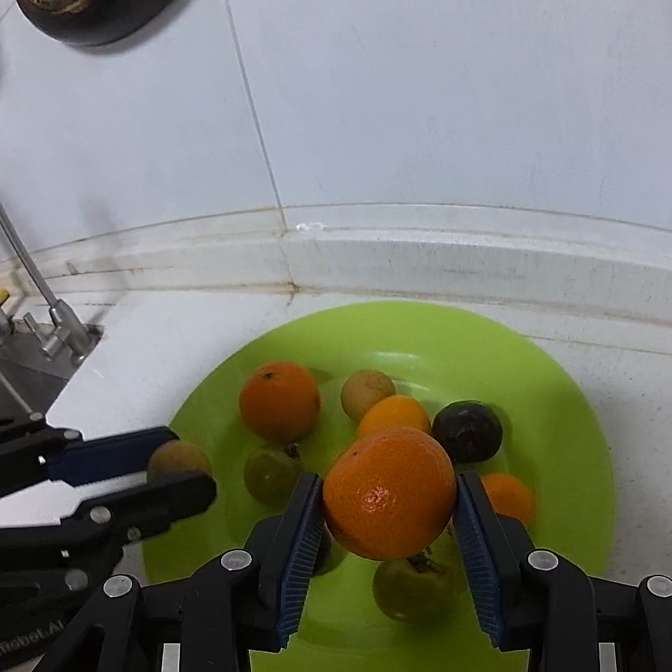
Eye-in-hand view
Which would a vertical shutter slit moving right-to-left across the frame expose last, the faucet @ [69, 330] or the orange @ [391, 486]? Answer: the faucet
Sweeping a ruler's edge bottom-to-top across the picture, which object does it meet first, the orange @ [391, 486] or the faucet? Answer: the orange
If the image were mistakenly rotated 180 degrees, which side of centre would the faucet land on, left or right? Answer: right
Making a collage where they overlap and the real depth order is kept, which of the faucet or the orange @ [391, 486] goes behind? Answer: the faucet
